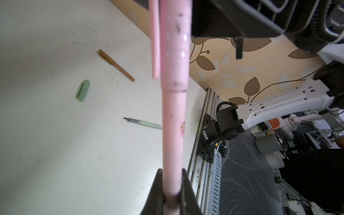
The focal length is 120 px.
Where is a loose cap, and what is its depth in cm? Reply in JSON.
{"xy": [83, 90], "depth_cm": 29.8}
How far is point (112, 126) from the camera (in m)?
0.305
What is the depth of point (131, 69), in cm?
43.2
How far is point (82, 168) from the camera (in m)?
0.236
